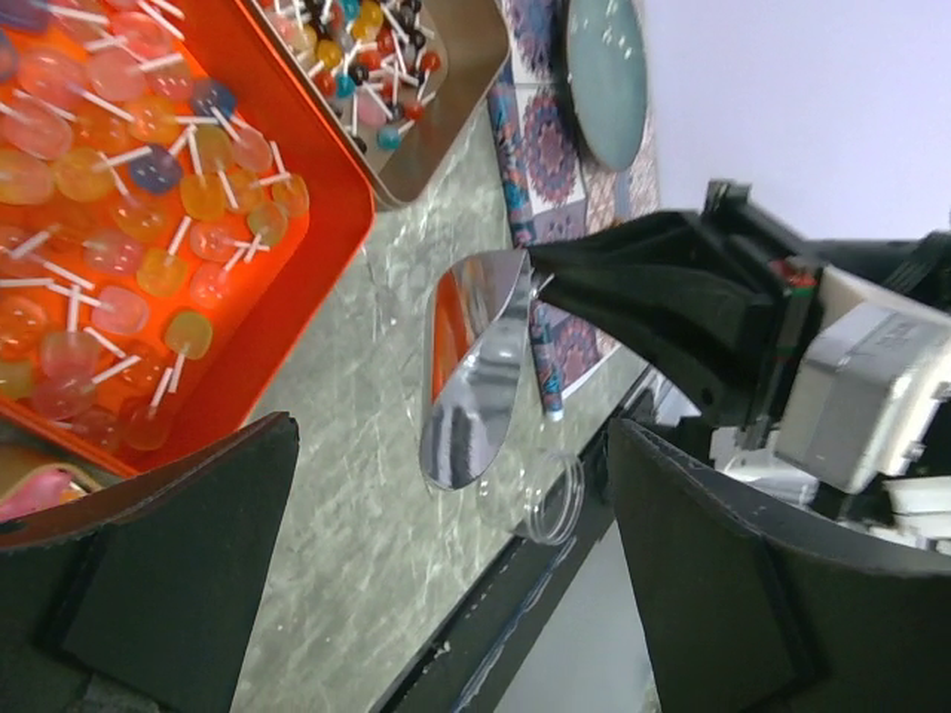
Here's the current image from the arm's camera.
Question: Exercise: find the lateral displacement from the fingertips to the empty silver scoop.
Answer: 7 millimetres right

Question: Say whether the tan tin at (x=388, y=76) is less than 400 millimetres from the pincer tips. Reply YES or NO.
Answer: YES

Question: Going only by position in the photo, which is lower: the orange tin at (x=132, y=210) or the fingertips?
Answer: the fingertips

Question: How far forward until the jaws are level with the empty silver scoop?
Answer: 29 millimetres

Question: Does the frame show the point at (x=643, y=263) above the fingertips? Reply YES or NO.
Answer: YES

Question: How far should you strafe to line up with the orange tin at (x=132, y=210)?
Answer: 151 millimetres left

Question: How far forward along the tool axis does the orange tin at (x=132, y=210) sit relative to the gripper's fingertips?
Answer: 137 millimetres

